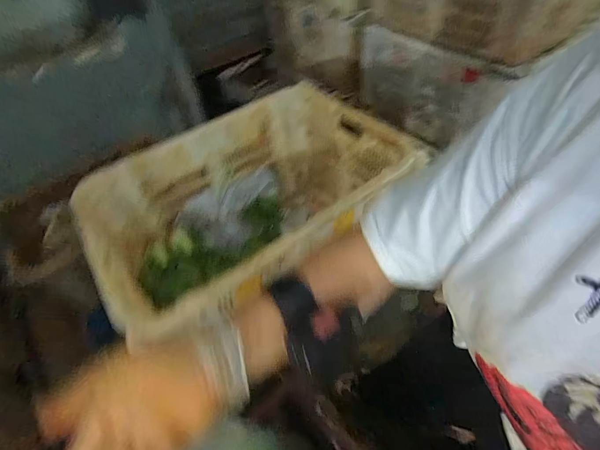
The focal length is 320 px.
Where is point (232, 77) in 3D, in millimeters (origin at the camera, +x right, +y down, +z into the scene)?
(-459, -1000, 2155)

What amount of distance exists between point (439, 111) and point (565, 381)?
1.049m

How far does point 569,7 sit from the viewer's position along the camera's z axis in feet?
2.796

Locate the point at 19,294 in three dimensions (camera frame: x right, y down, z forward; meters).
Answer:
(-0.907, 0.224, 1.028)

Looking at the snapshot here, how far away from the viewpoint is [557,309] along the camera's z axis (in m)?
0.183

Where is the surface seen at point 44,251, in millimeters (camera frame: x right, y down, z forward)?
(-880, 92, 1095)

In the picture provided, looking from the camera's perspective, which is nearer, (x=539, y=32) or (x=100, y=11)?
(x=539, y=32)

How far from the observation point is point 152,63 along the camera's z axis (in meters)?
1.469

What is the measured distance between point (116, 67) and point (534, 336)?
1.733 m

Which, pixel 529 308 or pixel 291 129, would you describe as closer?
pixel 529 308

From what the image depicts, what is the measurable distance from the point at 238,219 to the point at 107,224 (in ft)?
1.245

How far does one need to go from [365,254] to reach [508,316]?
0.129 m

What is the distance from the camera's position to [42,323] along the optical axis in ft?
3.418

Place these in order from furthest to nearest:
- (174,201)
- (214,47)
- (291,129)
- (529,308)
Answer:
(214,47) > (291,129) > (174,201) > (529,308)

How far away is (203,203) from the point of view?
947 millimetres

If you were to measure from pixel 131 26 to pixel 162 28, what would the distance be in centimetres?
11.6

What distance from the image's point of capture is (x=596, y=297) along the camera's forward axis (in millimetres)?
169

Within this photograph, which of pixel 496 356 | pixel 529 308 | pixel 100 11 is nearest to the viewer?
pixel 529 308

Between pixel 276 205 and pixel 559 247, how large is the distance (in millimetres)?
943

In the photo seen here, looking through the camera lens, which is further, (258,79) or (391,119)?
(258,79)

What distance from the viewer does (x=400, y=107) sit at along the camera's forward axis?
1321 millimetres

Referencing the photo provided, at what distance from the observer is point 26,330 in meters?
1.000

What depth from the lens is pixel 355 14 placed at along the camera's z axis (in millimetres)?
1322
